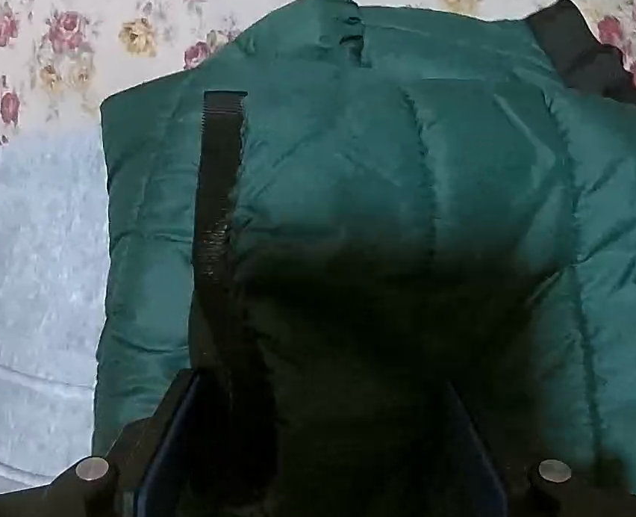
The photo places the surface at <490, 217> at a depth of 11cm.
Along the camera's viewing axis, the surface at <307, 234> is 11cm out.
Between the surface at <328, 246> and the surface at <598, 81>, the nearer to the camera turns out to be the surface at <328, 246>.
